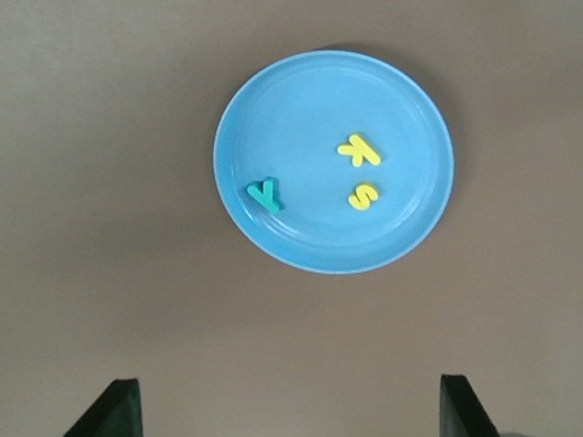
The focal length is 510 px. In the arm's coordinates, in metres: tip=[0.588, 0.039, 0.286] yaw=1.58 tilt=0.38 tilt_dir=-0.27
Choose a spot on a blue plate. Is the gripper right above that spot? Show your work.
Blue plate: pixel (292, 192)
Spot straight below the gripper: (347, 121)
Offset right in the picture ≈ -0.050 m
Offset up in the picture ≈ -0.067 m
Picture right, in the arm's axes = (cos(yaw), sin(yaw)) = (cos(1.58), sin(1.58)) = (-0.009, 1.000)
Picture up, in the arm's axes = (-sin(yaw), cos(yaw)) = (-1.000, -0.009)
Move = offset right · picture right + offset up · picture up = -0.050 · (-0.009, 1.000) + (-0.067) · (-1.000, -0.009) = (0.067, -0.049) m
Target = tip + move = (0.588, 0.039) + (0.067, -0.049) = (0.655, -0.010) m
Distance to move = √(0.067² + (-0.049)²) = 0.083 m
Lined up (within 0.02 m)? 0.083 ≥ 0.02, so no
